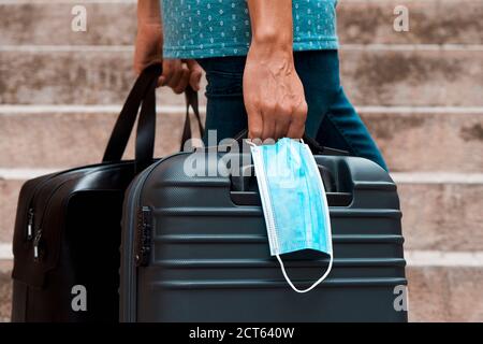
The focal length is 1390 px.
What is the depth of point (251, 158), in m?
2.107
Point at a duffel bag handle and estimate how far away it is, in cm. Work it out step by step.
Pixel: (145, 119)
Endpoints: (115, 160), (188, 86)
Span in pixels = sqrt((188 - 115)^2 + (160 - 86)^2) = 104 px
Actual span ≈ 18.9 cm
Depth = focal length * actual span / span in pixels = 1390 * 18.9 / 104 = 252.6 cm
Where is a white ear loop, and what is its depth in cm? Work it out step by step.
Pixel: (312, 285)
Endpoints: (283, 276), (330, 272)
Span in pixels = sqrt((330 - 283)^2 + (276 - 272)^2) = 47 px
Actual span ≈ 7.0 cm
Depth = focal length * actual span / span in pixels = 1390 * 7.0 / 47 = 207.0 cm
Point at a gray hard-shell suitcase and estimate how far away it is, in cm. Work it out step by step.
Pixel: (232, 248)
Endpoints: (122, 242), (401, 251)
Span in pixels = sqrt((401 - 122)^2 + (251 - 242)^2) = 279 px
Actual span ≈ 41.8 cm
Depth = focal length * actual span / span in pixels = 1390 * 41.8 / 279 = 208.3 cm
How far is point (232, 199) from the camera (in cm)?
207.8
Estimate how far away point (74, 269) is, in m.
2.402
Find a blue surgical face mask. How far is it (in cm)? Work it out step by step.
Pixel: (292, 201)
Endpoints: (278, 141), (313, 287)
Span in pixels = sqrt((313 - 278)^2 + (287 - 141)^2) = 150 px
Actual span ≈ 22.5 cm
Depth = focal length * actual span / span in pixels = 1390 * 22.5 / 150 = 208.5 cm
